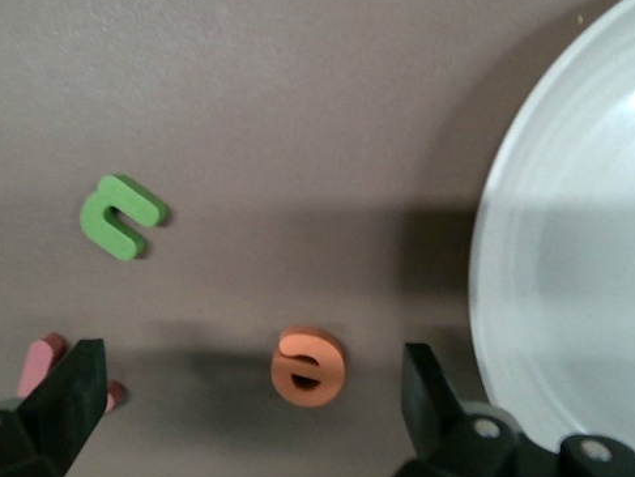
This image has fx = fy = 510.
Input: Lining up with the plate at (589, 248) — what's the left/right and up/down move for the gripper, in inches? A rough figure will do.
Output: 4 inches right and 1 inch up
